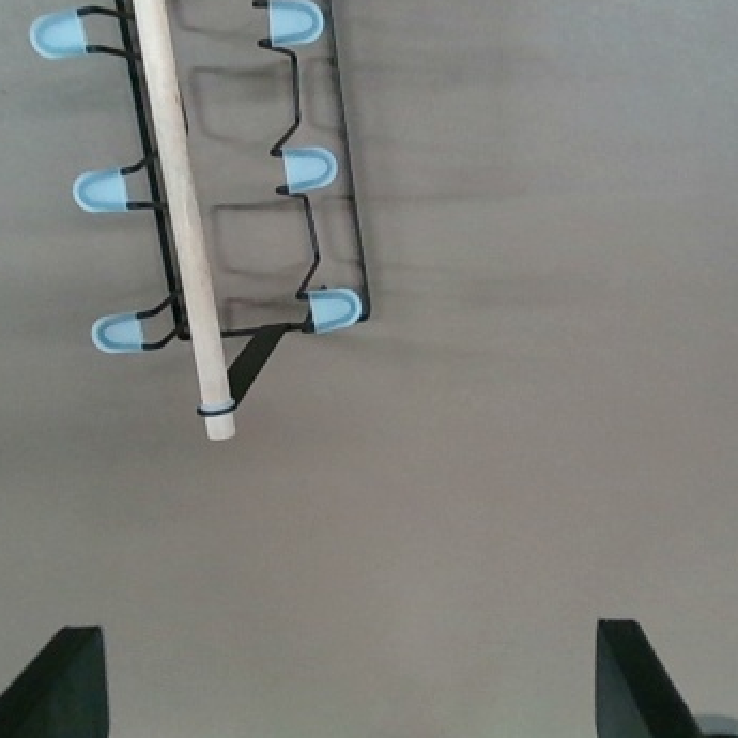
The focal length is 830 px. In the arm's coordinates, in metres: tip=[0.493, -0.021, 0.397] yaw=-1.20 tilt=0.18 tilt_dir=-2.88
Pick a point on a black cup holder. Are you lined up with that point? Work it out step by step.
Black cup holder: at (219, 155)
Spot straight below the gripper: (402, 255)
Error right in the image ≈ -0.118 m
Error up in the image ≈ 0.067 m
Image right, in the arm's axes = (cos(yaw), sin(yaw)) = (cos(-1.20), sin(-1.20)) = (0.362, -0.932)
Image up, in the arm's axes = (-sin(yaw), cos(yaw)) = (0.932, 0.362)
Move = error right · image right + error up · image up = -0.118 · (0.362, -0.932) + 0.067 · (0.932, 0.362) = (0.020, 0.134) m
Target = tip + move = (0.493, -0.021) + (0.020, 0.134) = (0.513, 0.113) m
Distance to move = √(0.020² + 0.134²) = 0.135 m
Lined up (within 0.02 m)? 0.135 ≥ 0.02, so no
